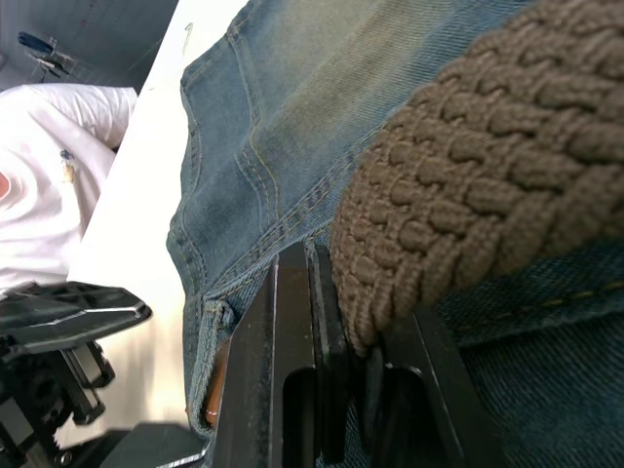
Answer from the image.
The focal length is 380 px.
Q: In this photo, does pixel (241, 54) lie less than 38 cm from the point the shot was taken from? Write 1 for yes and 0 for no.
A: 1
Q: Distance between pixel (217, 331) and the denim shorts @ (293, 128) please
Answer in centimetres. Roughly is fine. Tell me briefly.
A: Just about 9 cm.
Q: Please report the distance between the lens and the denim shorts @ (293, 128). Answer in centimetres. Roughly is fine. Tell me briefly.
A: 18 cm or so.
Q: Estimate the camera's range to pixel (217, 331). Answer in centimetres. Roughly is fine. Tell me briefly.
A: Roughly 13 cm.
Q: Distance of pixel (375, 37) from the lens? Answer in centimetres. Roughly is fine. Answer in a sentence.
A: The depth is 16 cm.
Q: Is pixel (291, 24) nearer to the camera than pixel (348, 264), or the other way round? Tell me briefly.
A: Pixel (348, 264), I think.
